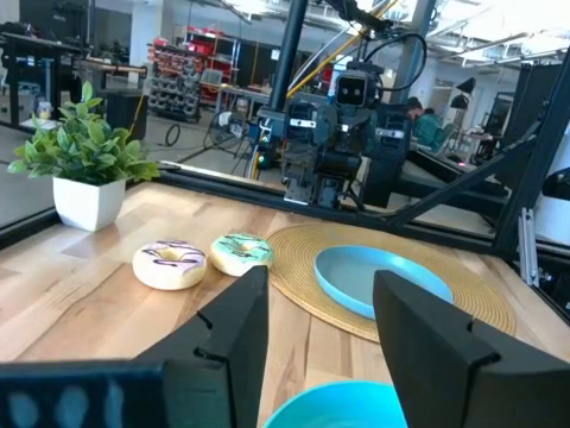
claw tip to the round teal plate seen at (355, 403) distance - 214 mm
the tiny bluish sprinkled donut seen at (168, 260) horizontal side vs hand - Left
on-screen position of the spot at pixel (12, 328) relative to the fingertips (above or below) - Below
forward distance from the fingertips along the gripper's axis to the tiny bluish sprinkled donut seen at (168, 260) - 268 mm
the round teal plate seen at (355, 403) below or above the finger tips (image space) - Below
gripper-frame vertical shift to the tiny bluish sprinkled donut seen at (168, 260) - Down 125 mm
